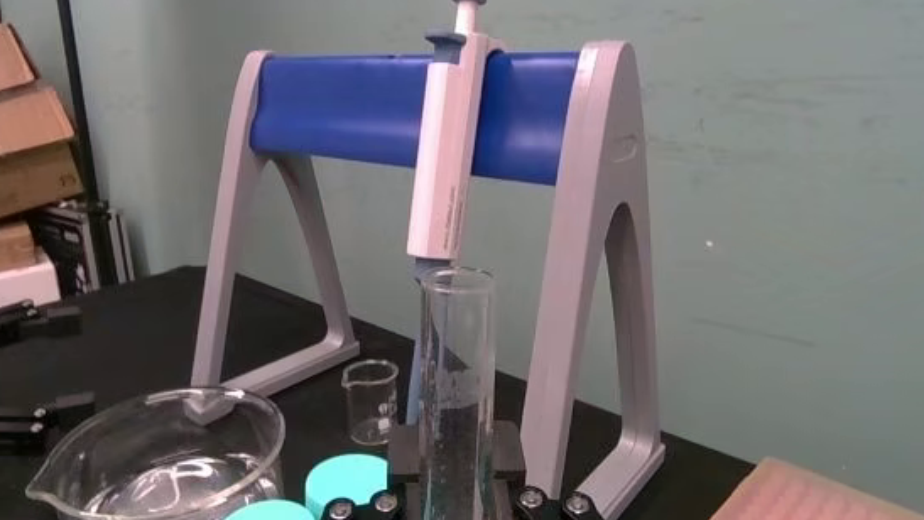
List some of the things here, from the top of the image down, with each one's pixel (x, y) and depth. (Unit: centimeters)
- small glass beaker: [369, 385]; 46.0 cm
- turquoise plastic cap: [357, 478]; 23.3 cm

